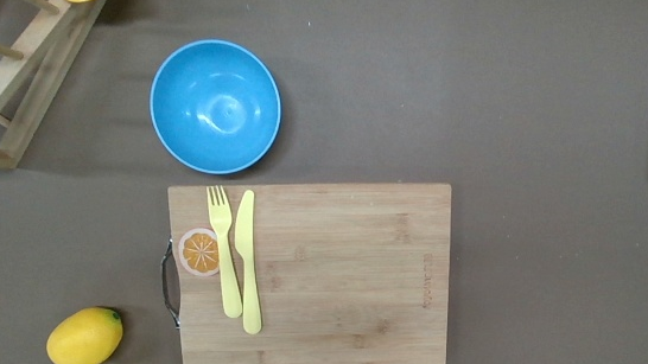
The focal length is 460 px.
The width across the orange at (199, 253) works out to 4.7 centimeters.
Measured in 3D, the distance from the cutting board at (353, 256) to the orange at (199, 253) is 18.0 centimeters.
